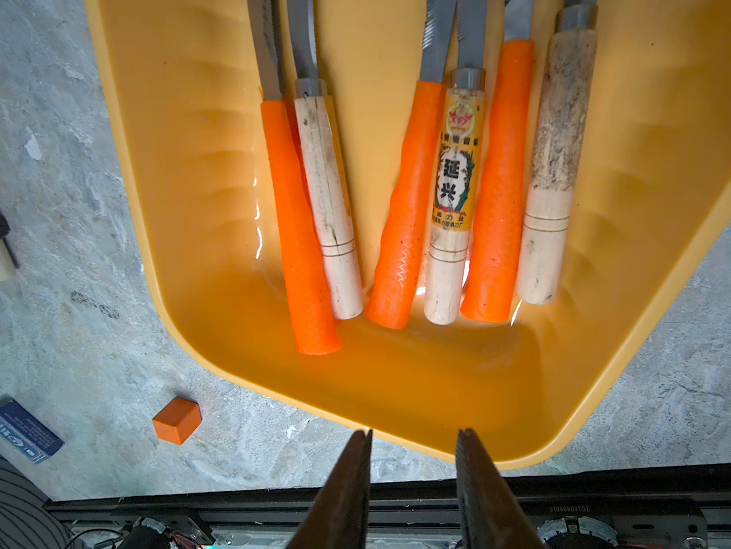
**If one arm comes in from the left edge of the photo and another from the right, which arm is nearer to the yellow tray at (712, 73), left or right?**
right

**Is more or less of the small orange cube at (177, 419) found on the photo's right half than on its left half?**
less

